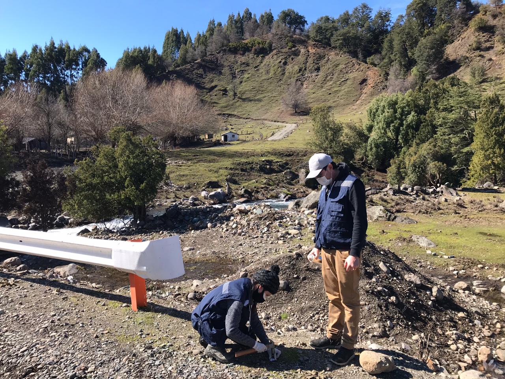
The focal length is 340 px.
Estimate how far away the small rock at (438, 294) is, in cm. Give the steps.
Edges: (437, 286), (437, 301)
Actual size ≈ 29.9 cm
Size in the image = 301 − 286 = 15 px
Distance = focal length × actual size / size in the image = 340 × 29.9 / 15 = 677.7 cm
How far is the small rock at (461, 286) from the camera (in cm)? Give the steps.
Edges: (453, 286), (469, 287)
Actual size ≈ 38.1 cm
Size in the image = √((469 − 453)² + (287 − 286)²) = 16 px
Distance = focal length × actual size / size in the image = 340 × 38.1 / 16 = 809.6 cm
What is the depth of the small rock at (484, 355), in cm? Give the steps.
Edges: (484, 345), (484, 362)
Actual size ≈ 24.1 cm
Size in the image = 362 − 345 = 17 px
Distance = focal length × actual size / size in the image = 340 × 24.1 / 17 = 482.0 cm
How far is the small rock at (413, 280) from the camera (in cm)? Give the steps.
Edges: (404, 275), (421, 285)
Actual size ≈ 40.2 cm
Size in the image = √((421 − 404)² + (285 − 275)²) = 20 px
Distance = focal length × actual size / size in the image = 340 × 40.2 / 20 = 683.4 cm
